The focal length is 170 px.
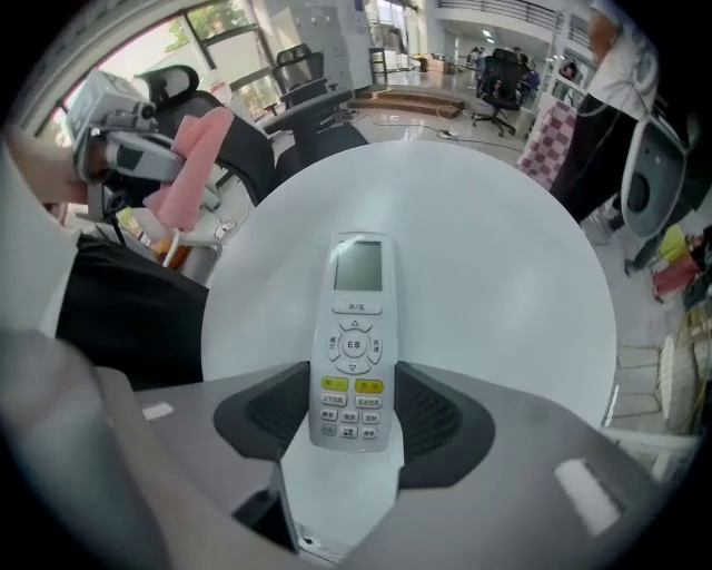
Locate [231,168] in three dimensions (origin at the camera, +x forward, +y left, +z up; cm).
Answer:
(43.3, 42.1, 39.0)

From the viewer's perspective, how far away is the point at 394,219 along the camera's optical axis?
0.160 meters

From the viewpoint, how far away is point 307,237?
171 millimetres

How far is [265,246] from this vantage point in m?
0.179

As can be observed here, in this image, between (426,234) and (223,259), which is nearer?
(426,234)

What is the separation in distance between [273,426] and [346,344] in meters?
0.057

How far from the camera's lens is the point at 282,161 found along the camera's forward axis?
0.759m

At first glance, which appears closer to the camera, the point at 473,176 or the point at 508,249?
the point at 508,249

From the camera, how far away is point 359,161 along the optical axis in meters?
0.208

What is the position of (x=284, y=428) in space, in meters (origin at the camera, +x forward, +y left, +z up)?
(0.063, 0.035, -0.072)

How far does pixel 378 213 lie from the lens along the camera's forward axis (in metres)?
0.167

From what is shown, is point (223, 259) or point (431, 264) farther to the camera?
point (223, 259)

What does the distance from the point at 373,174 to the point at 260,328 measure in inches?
8.63

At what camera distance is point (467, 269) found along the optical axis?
12.7cm

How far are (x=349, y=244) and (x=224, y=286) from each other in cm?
16.5

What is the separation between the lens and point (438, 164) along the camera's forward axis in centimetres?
18.2

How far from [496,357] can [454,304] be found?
5.3 centimetres

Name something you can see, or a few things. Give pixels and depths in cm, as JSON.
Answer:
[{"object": "remote", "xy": [354, 334], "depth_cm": 9.7}]
